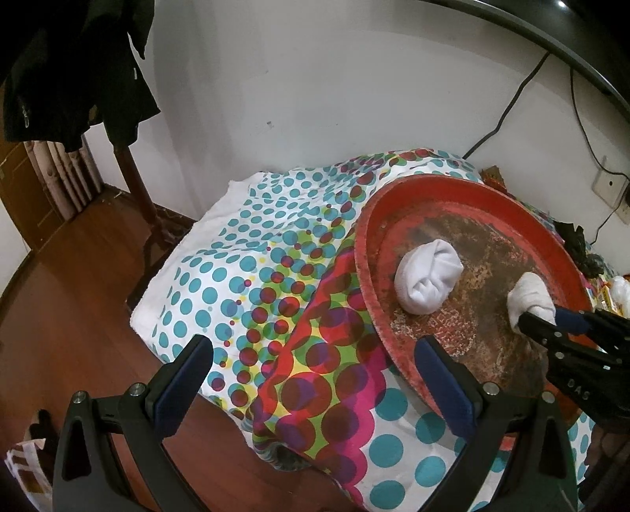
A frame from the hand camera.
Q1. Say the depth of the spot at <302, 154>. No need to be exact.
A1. roughly 0.54 metres

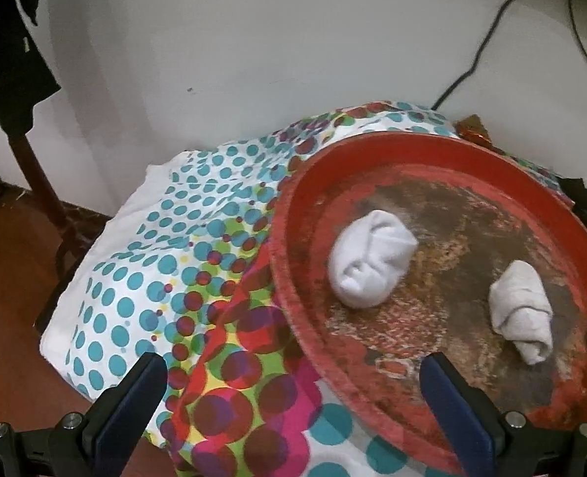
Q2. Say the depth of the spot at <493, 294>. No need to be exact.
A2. roughly 0.18 metres

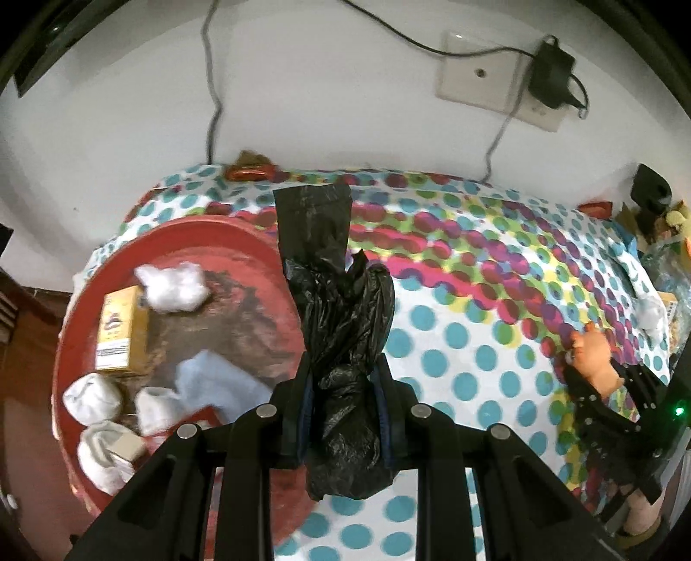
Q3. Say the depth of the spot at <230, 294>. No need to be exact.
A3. roughly 0.23 metres

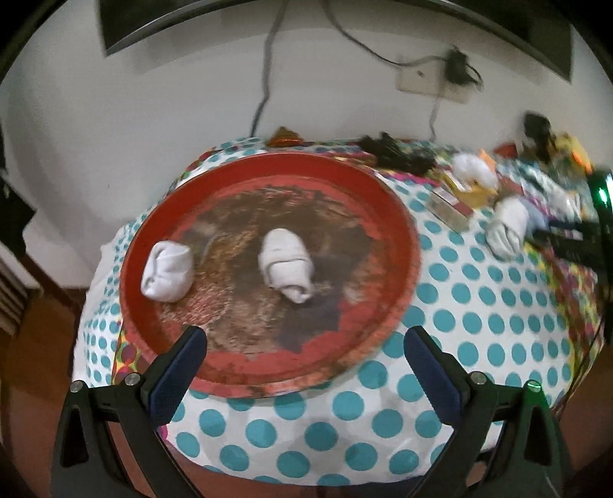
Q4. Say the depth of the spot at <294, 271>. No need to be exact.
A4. roughly 0.20 metres

